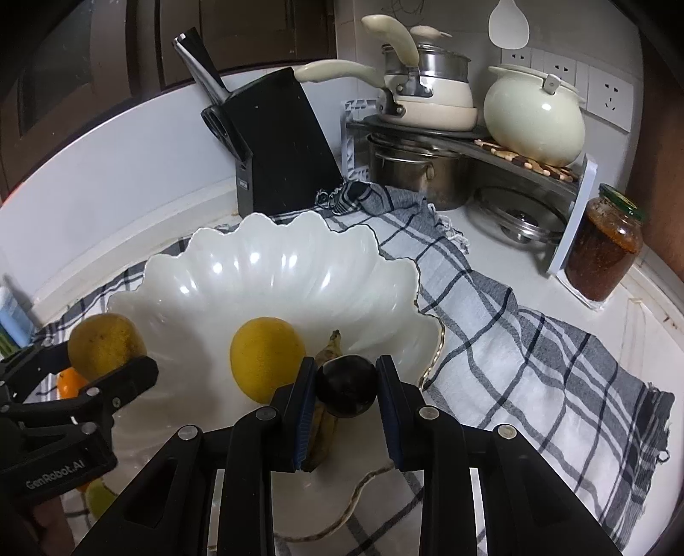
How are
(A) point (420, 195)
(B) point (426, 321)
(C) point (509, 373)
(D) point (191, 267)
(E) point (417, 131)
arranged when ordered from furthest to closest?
1. (A) point (420, 195)
2. (E) point (417, 131)
3. (D) point (191, 267)
4. (C) point (509, 373)
5. (B) point (426, 321)

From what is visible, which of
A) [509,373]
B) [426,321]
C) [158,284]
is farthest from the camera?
[158,284]

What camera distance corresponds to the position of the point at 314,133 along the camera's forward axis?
0.324 metres

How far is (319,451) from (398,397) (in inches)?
3.39

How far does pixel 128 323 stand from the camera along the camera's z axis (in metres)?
0.119

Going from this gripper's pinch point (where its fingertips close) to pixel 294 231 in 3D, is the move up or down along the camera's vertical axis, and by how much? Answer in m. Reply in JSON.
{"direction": "up", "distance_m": 0.100}

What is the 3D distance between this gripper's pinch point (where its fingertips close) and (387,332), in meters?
0.075

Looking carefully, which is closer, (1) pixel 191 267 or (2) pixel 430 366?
(2) pixel 430 366

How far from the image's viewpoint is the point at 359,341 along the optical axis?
0.213 meters

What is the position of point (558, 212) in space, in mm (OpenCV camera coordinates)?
(356, -136, 319)

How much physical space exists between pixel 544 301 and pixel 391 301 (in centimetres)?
21.5

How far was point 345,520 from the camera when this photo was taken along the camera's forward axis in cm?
8.0

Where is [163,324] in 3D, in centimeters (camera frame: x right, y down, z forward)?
(-18.5, 3.1, 22.0)

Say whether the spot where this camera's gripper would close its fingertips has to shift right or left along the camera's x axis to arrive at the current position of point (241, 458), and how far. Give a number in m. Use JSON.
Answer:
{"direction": "left", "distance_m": 0.028}

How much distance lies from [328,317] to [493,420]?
16.9cm

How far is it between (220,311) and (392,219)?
0.260 m

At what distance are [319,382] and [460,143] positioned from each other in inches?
13.58

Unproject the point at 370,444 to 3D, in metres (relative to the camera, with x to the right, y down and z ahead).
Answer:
(0.014, 0.085, 0.132)

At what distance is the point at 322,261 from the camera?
253 millimetres

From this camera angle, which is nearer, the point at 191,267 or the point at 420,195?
the point at 191,267

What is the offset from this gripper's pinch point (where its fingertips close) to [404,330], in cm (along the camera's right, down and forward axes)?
(4.0, -1.1, 5.2)

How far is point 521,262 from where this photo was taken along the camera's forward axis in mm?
310

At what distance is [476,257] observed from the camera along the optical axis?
31.8cm

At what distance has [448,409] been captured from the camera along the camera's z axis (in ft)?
0.580

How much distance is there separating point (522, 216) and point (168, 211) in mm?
568

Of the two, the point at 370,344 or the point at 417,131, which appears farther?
the point at 417,131

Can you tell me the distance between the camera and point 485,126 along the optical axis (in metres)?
0.331
